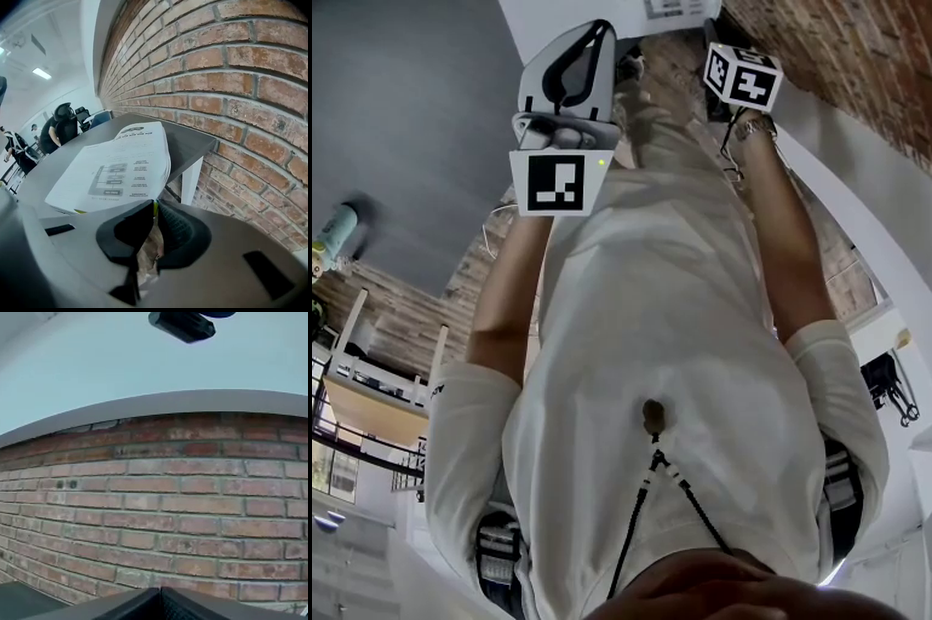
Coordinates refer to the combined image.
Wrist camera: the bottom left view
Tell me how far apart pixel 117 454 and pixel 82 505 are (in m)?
0.23

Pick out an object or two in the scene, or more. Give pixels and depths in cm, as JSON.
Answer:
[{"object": "brick wall", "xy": [193, 513], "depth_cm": 47.8}]

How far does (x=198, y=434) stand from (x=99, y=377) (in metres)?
0.42

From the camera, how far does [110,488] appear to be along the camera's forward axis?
0.58 m

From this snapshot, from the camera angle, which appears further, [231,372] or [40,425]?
[40,425]

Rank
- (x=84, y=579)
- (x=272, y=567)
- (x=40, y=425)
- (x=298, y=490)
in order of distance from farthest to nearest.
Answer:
1. (x=40, y=425)
2. (x=84, y=579)
3. (x=298, y=490)
4. (x=272, y=567)

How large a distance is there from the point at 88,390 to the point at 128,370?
0.16m

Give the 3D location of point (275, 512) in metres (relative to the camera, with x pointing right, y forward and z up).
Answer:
(0.359, 0.418, -0.122)

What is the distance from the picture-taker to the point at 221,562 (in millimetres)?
399

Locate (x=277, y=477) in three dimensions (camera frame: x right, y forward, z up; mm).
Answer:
(383, 457, -21)

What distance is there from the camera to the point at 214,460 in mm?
527

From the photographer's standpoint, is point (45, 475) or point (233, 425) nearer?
point (233, 425)

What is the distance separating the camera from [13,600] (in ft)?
1.25

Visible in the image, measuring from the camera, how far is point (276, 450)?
0.49 m

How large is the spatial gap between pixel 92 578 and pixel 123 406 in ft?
1.95

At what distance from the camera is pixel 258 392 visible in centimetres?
43.8

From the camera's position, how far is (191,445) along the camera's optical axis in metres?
0.57

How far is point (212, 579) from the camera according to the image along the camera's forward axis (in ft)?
1.27
